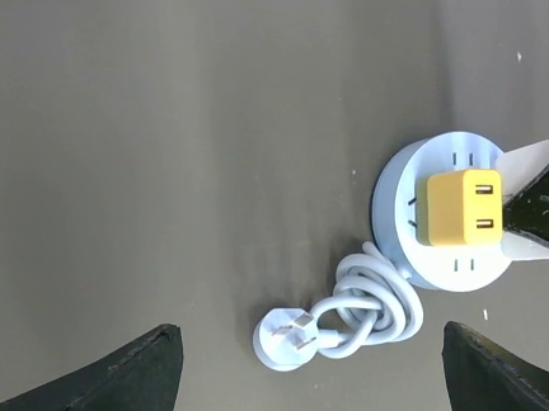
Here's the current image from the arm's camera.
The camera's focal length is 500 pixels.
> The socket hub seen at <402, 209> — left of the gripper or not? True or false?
False
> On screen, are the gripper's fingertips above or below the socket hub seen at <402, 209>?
The gripper's fingertips appear below the socket hub seen at <402, 209> in the image.
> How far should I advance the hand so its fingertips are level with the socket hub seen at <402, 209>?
Still 13.8 centimeters.
